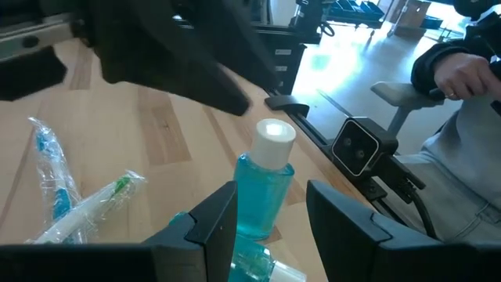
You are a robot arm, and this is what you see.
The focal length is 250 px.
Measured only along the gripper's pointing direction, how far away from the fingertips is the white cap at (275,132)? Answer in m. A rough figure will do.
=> 0.03 metres more.
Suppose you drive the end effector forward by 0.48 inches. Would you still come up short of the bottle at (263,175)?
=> yes
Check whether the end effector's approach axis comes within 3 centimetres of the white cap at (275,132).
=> yes
